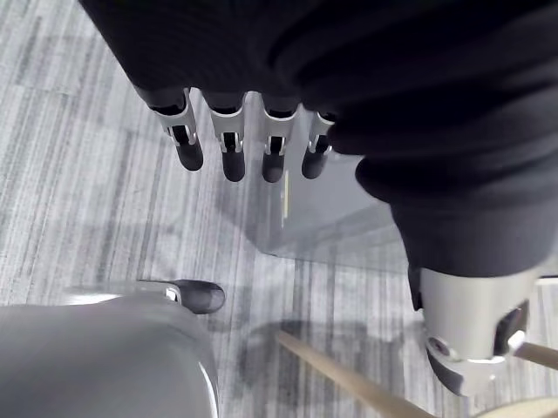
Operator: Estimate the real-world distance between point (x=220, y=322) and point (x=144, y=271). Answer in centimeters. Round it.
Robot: The distance is about 18 centimeters.
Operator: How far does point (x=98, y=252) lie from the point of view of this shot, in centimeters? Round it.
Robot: 51 centimeters, roughly.
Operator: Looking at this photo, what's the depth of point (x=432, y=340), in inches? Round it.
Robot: About 5 inches from the camera.
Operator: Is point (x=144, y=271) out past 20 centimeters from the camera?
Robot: yes
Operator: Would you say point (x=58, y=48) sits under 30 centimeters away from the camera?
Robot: no
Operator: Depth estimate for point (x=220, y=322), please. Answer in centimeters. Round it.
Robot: Approximately 53 centimeters.
